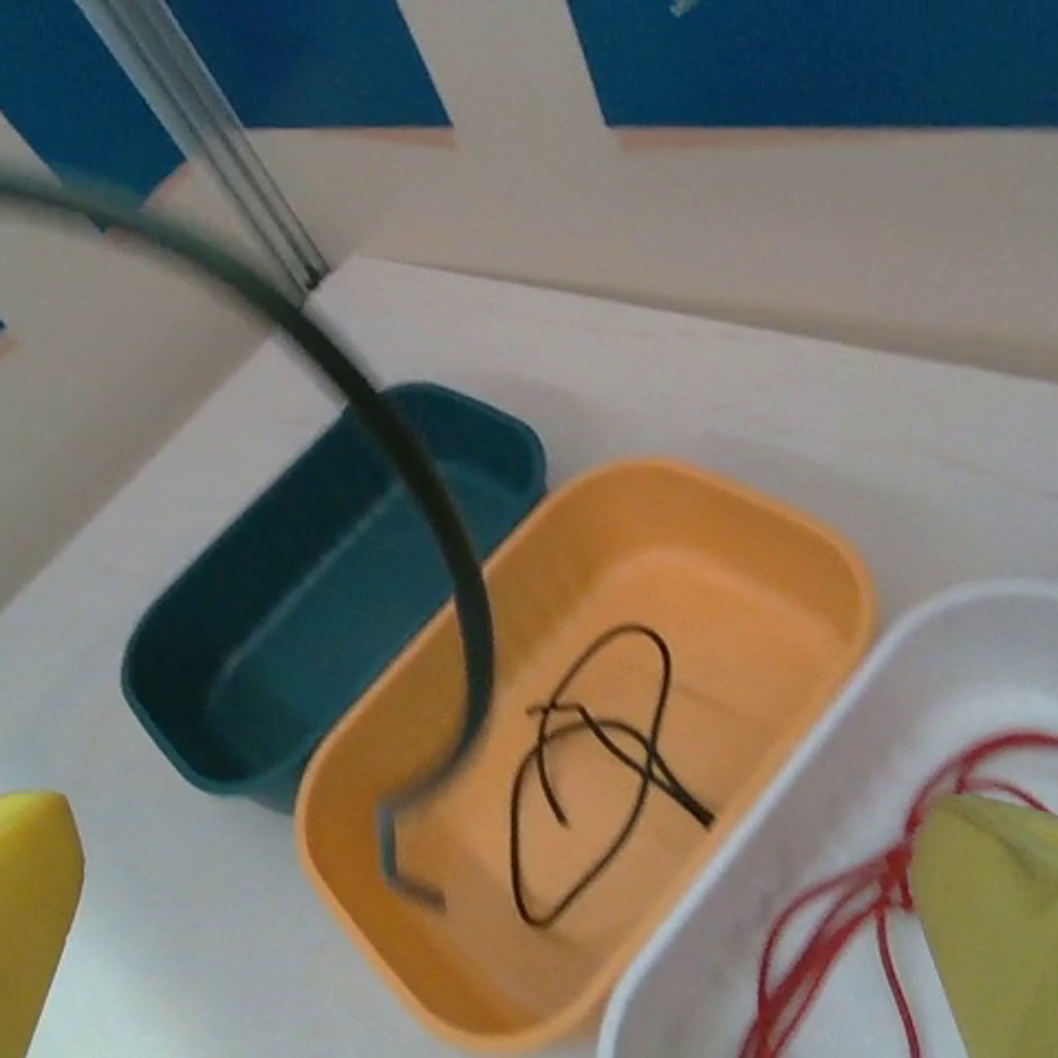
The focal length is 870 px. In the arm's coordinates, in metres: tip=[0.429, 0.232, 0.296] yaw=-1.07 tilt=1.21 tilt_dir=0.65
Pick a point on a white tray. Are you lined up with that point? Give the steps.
White tray: at (997, 655)
Where the gripper would land if lowered vertically: below the image
Offset right in the image ≈ 0.109 m
Offset up in the image ≈ 0.140 m
Image right, in the arm's axes = (cos(yaw), sin(yaw)) = (cos(-1.07), sin(-1.07)) = (0.480, -0.877)
Image up, in the arm's axes = (-sin(yaw), cos(yaw)) = (0.877, 0.480)
Move = offset right × image right + offset up × image up = 0.109 × (0.480, -0.877) + 0.140 × (0.877, 0.480) = (0.175, -0.028) m
New position = tip + move = (0.429, 0.232) + (0.175, -0.028) = (0.604, 0.204) m
Length of the move = √(0.175² + (-0.028)²) = 0.177 m
Lined up (within 0.02 m)? 0.177 ≥ 0.02, so no
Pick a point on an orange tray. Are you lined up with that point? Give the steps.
Orange tray: at (757, 596)
Where the gripper would land if lowered vertically: below the image
Offset right in the image ≈ 0.028 m
Offset up in the image ≈ 0.208 m
Image right, in the arm's axes = (cos(yaw), sin(yaw)) = (cos(-1.07), sin(-1.07)) = (0.480, -0.877)
Image up, in the arm's axes = (-sin(yaw), cos(yaw)) = (0.877, 0.480)
Move = offset right × image right + offset up × image up = 0.028 × (0.480, -0.877) + 0.208 × (0.877, 0.480) = (0.196, 0.075) m
New position = tip + move = (0.429, 0.232) + (0.196, 0.075) = (0.625, 0.307) m
Length of the move = √(0.196² + 0.075²) = 0.210 m
Lined up (within 0.02 m)? 0.210 ≥ 0.02, so no
